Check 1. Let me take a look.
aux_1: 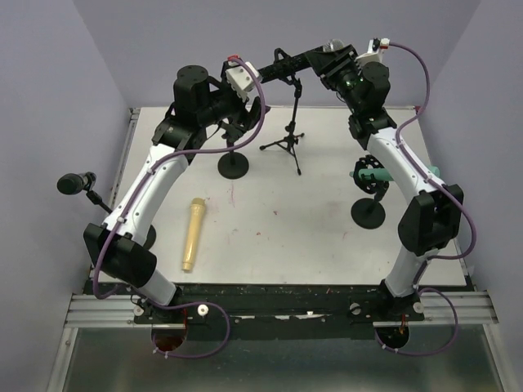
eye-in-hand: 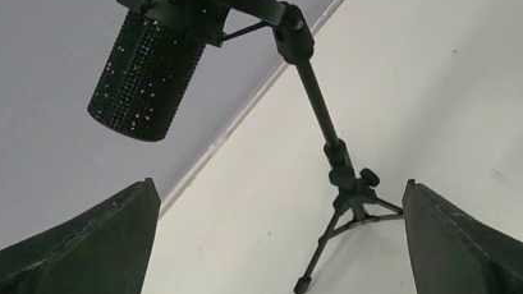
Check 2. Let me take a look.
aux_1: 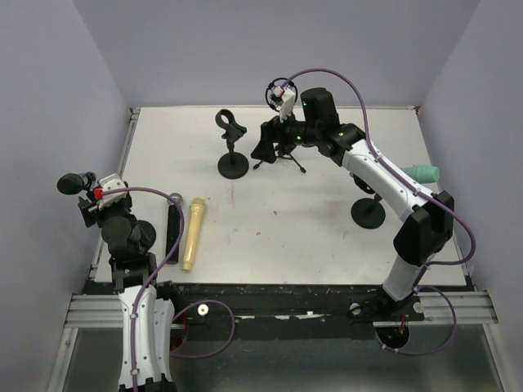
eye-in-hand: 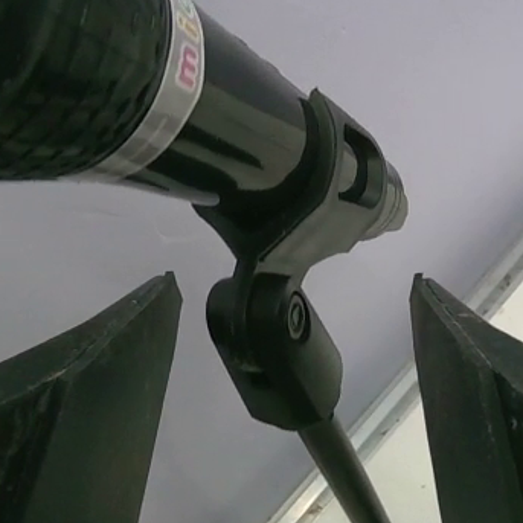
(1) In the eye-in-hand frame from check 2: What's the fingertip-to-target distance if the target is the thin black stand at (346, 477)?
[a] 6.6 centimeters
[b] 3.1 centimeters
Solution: [a]
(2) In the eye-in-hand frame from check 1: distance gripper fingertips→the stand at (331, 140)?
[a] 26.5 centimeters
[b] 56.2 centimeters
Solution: [a]
